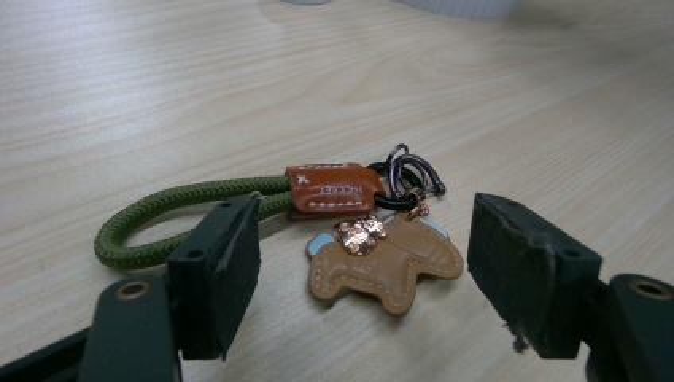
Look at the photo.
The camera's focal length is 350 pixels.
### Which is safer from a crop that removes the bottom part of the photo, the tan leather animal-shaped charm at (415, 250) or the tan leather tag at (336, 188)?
the tan leather tag

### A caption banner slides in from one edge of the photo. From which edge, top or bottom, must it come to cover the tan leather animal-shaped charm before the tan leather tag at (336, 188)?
bottom

